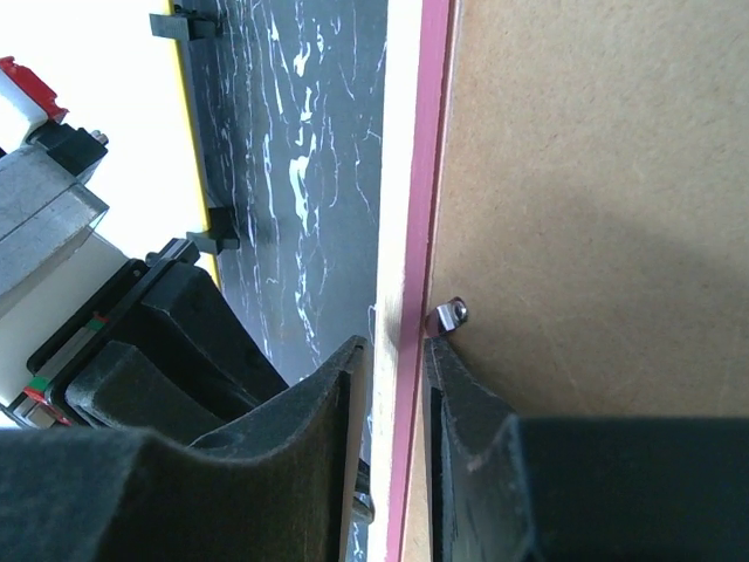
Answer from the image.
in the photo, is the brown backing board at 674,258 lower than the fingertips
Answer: No.
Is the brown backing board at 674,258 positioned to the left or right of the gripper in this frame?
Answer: The answer is right.
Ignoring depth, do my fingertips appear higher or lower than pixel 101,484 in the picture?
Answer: The fingertips are higher in the picture.
